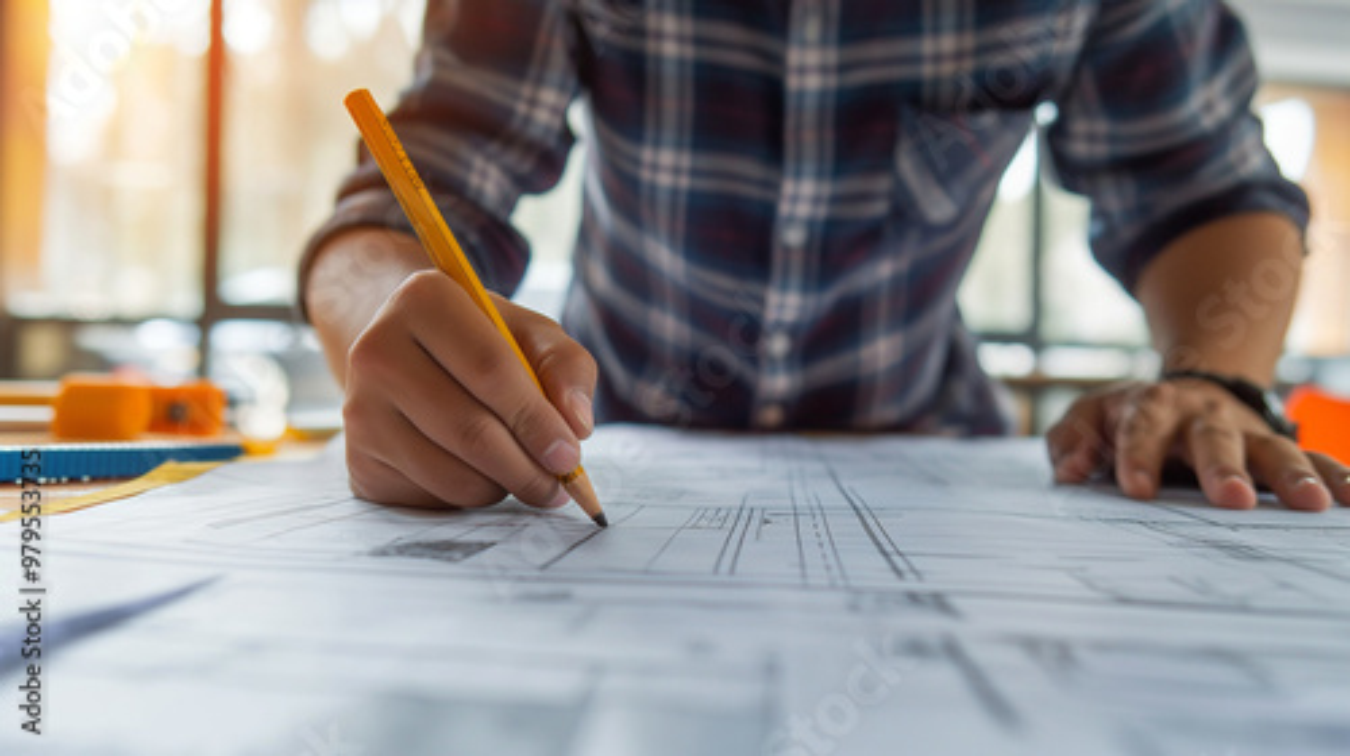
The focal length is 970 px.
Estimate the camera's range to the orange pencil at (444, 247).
It's about 31.6 cm away.
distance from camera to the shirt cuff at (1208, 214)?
I'd estimate 57.3 cm.
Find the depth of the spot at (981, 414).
71.9 cm from the camera.
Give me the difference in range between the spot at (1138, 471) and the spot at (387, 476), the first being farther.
About 5.4 cm.
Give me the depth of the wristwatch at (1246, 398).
Close to 44.3 cm.
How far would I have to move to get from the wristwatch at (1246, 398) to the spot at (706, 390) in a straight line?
Just about 32.1 cm.
